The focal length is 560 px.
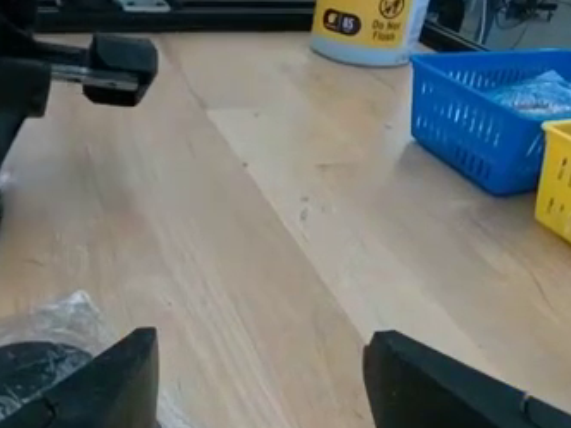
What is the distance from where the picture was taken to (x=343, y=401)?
0.21 meters

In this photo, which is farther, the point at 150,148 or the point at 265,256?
the point at 150,148

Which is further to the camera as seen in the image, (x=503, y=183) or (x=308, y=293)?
(x=503, y=183)

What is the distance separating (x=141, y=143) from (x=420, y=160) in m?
0.19

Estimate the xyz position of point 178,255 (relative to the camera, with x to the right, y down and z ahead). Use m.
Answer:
(-0.053, 0.020, 0.271)

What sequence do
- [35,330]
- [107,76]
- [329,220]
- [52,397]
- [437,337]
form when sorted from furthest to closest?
[329,220] > [107,76] > [437,337] > [35,330] > [52,397]

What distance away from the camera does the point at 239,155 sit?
1.222ft

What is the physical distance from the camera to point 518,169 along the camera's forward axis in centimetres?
35.9

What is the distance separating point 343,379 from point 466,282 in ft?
0.33

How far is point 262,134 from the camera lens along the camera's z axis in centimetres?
40.4

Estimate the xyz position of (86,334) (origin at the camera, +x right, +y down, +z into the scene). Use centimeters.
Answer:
(-8.0, 4.8, 21.7)

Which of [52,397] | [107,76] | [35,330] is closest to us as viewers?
[52,397]

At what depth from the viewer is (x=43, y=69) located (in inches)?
10.19

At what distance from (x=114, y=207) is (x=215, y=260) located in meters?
0.07

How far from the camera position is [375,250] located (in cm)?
30.0

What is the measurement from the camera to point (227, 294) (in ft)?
0.83

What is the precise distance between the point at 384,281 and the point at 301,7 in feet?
1.50

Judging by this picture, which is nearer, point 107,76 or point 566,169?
point 107,76

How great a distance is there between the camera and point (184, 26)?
592mm

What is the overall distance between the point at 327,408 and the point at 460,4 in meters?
0.64

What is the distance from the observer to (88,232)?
27.6 cm

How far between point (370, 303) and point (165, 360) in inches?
3.91

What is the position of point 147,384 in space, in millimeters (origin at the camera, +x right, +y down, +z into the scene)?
(-22, 28, 88)
